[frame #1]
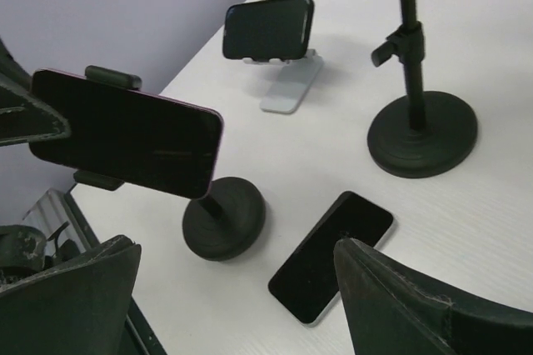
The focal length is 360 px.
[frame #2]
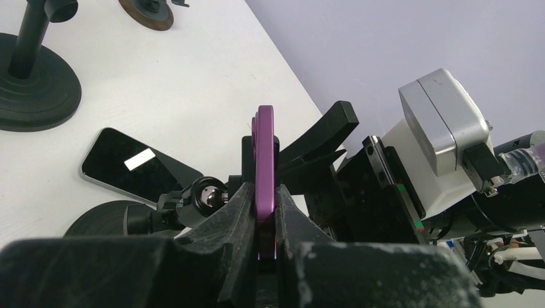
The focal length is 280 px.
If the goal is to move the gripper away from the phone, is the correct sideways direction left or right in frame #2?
right
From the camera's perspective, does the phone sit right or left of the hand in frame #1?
left
